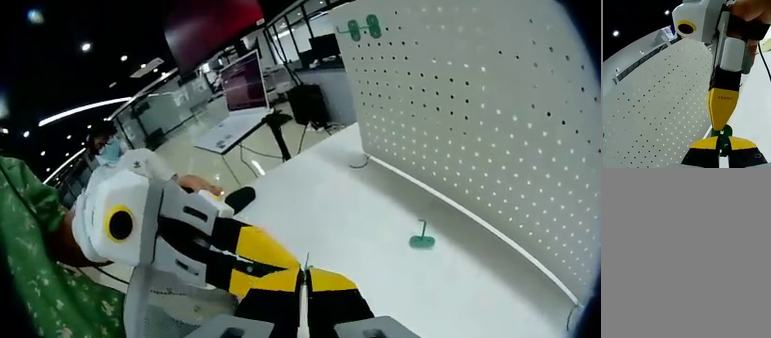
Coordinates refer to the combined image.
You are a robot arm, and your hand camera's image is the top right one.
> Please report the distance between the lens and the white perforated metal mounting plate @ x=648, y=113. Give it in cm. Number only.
35.4
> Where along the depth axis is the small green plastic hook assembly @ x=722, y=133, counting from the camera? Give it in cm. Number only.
11.6
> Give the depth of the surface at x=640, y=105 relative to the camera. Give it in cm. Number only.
34.8
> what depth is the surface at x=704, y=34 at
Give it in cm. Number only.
15.1
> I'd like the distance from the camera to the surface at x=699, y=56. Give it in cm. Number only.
53.4
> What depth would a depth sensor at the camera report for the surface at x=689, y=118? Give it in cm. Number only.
42.0
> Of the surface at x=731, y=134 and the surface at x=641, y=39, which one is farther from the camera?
surface at x=641, y=39
